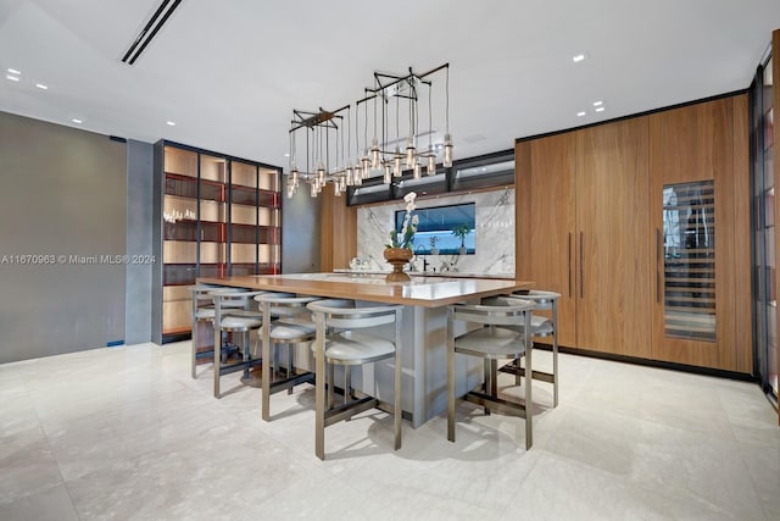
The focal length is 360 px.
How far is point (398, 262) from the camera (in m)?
3.346
